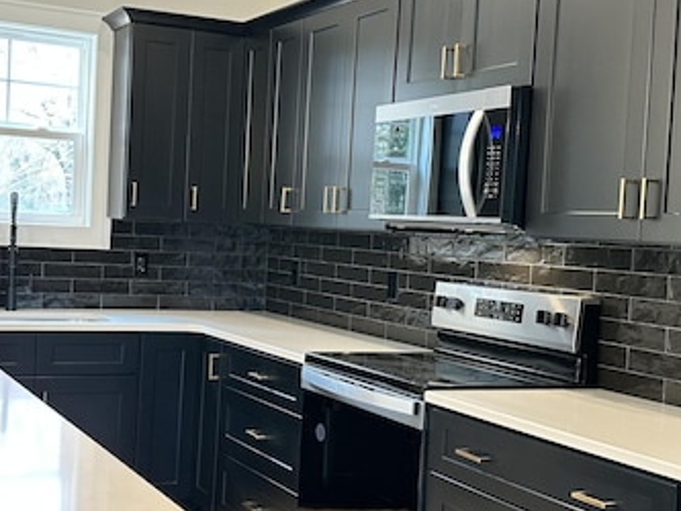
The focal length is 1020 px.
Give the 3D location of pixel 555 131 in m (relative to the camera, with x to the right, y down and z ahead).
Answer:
(0.60, -0.35, 2.96)

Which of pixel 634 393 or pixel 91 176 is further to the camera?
pixel 91 176

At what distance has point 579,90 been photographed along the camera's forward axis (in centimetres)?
288

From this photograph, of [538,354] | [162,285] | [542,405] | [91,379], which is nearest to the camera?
[542,405]

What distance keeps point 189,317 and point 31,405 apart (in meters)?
2.45

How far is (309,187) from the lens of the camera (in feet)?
14.2

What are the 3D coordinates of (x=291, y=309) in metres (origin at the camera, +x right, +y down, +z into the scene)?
(-0.25, 0.27, 5.07)

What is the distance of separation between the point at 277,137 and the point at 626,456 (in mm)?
2677

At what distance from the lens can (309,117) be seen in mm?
4341

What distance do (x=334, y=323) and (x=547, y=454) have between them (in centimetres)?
223

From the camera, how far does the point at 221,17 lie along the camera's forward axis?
515 cm

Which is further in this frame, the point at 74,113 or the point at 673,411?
the point at 74,113

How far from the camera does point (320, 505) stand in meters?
3.44

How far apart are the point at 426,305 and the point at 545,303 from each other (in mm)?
871

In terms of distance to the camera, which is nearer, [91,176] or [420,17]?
[420,17]

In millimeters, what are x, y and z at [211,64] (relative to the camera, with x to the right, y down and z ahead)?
(-610, -905, 4766)

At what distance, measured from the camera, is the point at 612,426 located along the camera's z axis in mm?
2572

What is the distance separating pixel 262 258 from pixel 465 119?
2284 millimetres

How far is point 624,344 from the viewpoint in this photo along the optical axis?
3.10 meters

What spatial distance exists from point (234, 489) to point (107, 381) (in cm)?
71

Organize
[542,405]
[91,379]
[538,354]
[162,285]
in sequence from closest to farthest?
[542,405] < [538,354] < [91,379] < [162,285]

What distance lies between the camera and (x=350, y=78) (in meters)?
4.04

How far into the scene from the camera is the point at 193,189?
15.6 ft
